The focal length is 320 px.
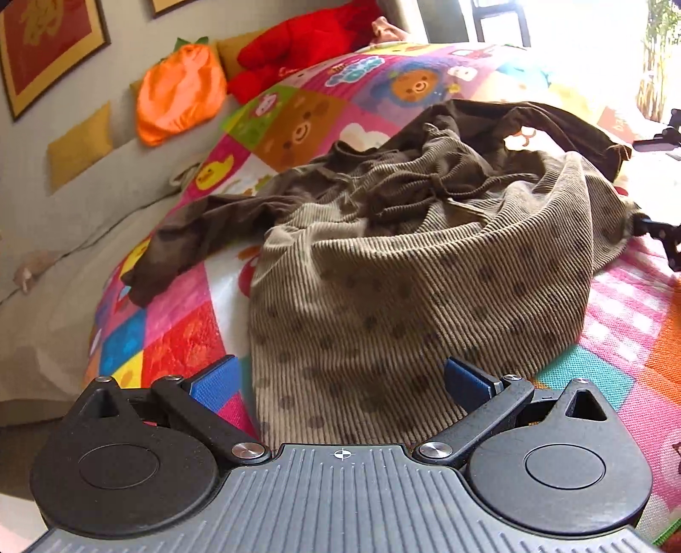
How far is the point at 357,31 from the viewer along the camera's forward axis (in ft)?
2.52

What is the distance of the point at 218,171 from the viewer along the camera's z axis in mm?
737

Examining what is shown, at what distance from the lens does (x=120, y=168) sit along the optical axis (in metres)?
0.92

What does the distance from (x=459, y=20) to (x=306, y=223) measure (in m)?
1.16

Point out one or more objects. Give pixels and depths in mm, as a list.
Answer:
- mat [178,340]: 263 mm
- garment [395,272]: 183 mm

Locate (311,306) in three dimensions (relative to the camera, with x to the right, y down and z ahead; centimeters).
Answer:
(-2.0, 1.5, 20.7)

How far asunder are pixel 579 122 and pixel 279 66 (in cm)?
86.7

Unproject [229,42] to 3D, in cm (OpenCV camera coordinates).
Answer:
(-43.5, -92.3, 91.5)

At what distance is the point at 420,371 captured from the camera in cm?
15.8

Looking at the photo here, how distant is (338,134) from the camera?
1.767ft

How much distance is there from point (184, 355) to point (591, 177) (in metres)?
0.41

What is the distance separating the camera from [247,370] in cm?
21.1

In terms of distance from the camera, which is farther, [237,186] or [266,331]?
[237,186]

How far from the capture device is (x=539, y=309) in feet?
0.52

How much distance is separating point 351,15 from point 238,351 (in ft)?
3.44

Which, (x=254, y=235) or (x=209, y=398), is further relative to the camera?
(x=254, y=235)

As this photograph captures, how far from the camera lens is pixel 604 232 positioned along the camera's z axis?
21.2 cm

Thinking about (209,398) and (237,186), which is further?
(237,186)
